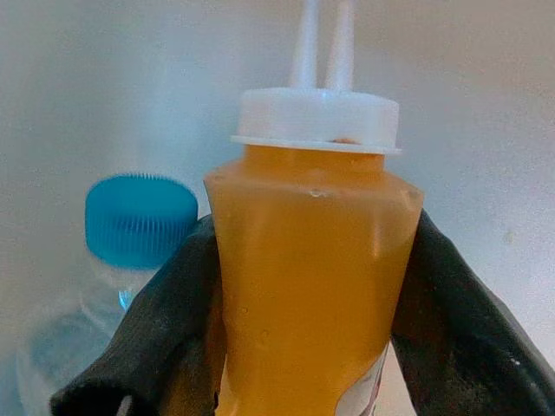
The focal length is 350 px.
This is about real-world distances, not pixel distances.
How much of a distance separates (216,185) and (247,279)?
19 millimetres

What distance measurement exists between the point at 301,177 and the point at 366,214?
0.01 metres

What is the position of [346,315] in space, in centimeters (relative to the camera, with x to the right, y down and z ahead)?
(1.3, 2.1, 6.6)

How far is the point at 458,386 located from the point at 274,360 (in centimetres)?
3.3

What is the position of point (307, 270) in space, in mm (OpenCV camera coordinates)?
(6, 12, 63)

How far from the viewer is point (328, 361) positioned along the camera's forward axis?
0.227ft

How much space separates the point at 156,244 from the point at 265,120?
0.04m

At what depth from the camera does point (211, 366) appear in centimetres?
6.4

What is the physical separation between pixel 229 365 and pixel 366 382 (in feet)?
0.10

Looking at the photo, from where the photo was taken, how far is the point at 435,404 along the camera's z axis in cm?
6.3

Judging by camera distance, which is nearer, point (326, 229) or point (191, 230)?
point (326, 229)

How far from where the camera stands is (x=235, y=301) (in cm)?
6.8

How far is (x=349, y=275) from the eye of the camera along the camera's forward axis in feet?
0.21

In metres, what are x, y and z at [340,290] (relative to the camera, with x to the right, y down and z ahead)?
(0.012, 0.016, 0.064)

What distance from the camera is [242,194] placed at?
63 millimetres

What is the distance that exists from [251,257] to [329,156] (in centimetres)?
2.3

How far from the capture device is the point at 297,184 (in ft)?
0.20

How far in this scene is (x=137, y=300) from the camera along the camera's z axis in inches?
2.45

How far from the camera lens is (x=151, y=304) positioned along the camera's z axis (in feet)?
0.20
